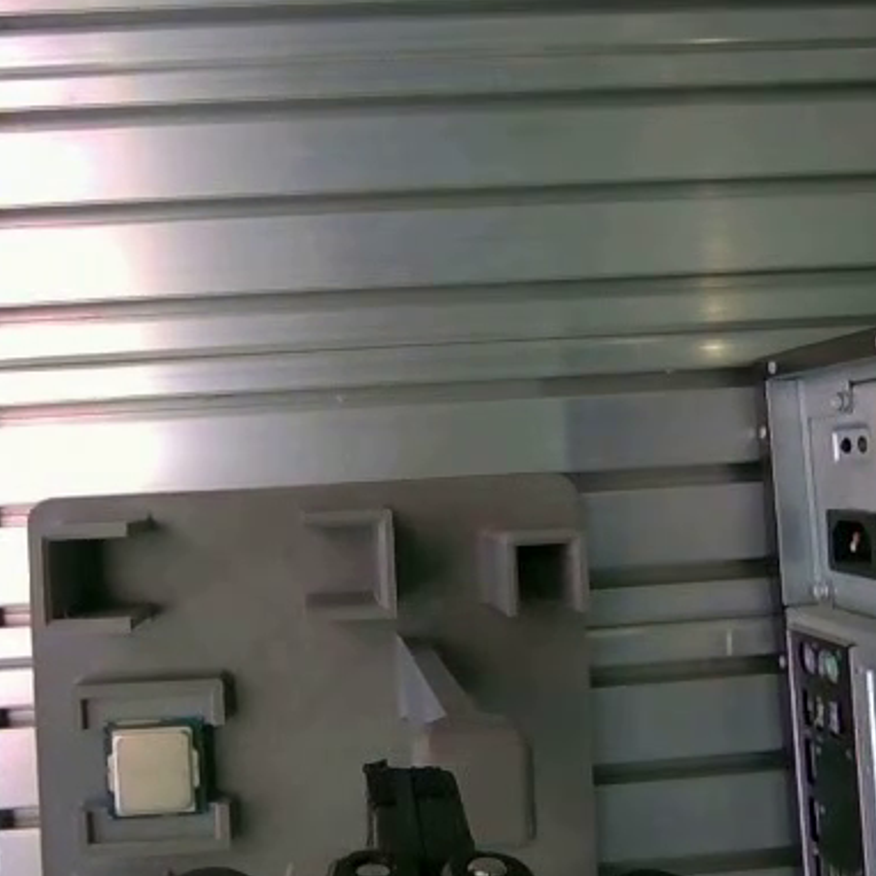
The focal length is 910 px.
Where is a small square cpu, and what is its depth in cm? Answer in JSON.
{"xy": [154, 757], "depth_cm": 34.1}
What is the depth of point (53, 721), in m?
0.353
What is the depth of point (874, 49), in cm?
38.3
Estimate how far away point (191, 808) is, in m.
0.341
